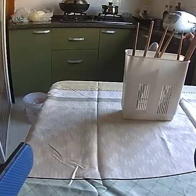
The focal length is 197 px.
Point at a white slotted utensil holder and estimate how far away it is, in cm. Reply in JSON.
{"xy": [155, 87], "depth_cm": 44.1}
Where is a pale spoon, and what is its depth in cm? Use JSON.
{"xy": [152, 48], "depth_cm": 46.6}
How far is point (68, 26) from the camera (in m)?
1.730
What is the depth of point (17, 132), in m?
1.447
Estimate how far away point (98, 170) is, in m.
0.319
